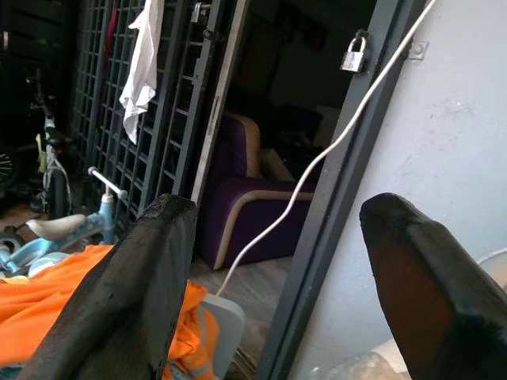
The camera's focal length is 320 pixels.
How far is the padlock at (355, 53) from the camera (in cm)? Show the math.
True size ≈ 4.1 cm
Edge pixels: (346, 51), (365, 56)
Size in pixels = √((365 - 346)² + (56 - 51)²) = 20 px
Distance from the camera = focal length × true size / size in pixels = 320 × 4.1 / 20 = 65.6 cm
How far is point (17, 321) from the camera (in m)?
0.277
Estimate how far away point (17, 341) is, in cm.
26.4
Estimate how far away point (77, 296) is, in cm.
6.2
